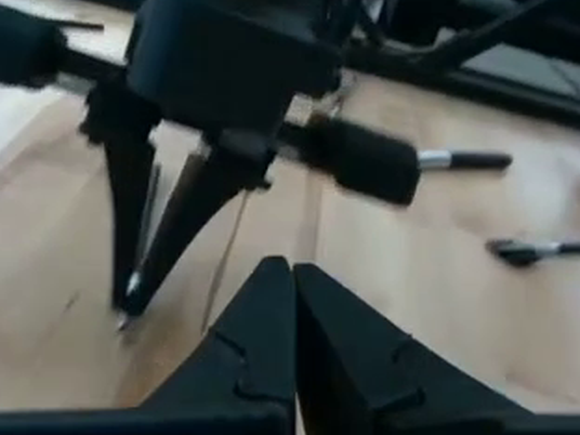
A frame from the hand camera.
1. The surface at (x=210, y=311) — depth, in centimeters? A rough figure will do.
Its depth is about 26 centimeters.
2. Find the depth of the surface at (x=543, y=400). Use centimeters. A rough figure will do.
The camera is 27 centimeters from the surface at (x=543, y=400).
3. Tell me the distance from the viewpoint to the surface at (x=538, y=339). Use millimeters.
The depth is 310 millimeters.
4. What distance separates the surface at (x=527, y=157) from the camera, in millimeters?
It's about 537 millimeters away.
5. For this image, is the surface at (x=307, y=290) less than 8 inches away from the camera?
yes
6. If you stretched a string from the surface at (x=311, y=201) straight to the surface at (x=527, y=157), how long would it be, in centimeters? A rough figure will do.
Best guess: 26 centimeters.
